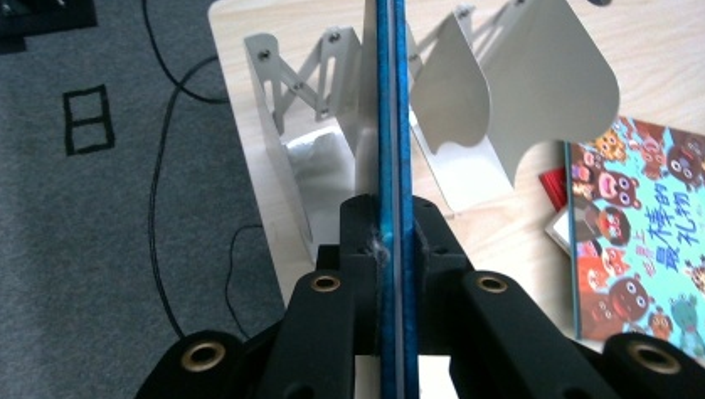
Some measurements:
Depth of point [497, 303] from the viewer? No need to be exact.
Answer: Around 65 mm.
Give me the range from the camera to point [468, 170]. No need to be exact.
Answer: Point [468, 170] sits about 426 mm away.
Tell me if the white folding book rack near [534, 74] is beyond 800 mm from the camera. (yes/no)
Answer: no
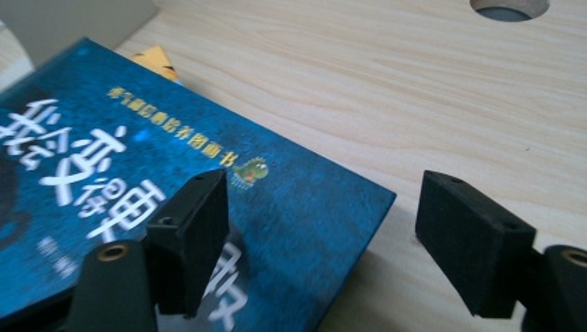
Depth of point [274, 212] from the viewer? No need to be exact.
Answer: Around 98 mm.
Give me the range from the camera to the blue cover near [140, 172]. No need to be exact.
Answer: The blue cover near [140, 172] sits about 113 mm away.
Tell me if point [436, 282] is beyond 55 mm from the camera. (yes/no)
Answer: yes
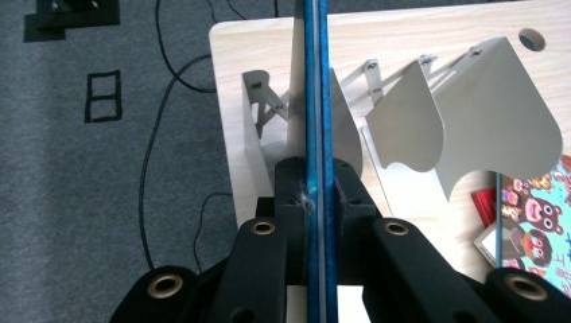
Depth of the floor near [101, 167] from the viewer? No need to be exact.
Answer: Around 983 mm.
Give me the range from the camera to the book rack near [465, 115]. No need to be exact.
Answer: The book rack near [465, 115] sits about 341 mm away.
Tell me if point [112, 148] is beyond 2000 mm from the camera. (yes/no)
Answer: no
